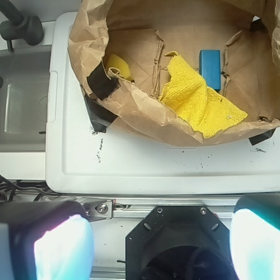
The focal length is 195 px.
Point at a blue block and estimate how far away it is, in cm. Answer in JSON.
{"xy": [210, 68], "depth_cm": 28.4}
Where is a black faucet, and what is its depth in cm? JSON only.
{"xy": [10, 27], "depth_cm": 28.3}
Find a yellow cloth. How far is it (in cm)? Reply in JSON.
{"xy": [198, 99], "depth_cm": 25.8}
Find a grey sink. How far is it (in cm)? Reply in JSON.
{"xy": [10, 99], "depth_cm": 34.8}
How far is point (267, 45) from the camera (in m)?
0.279
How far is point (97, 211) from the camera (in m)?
0.283
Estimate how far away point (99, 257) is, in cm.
28.8
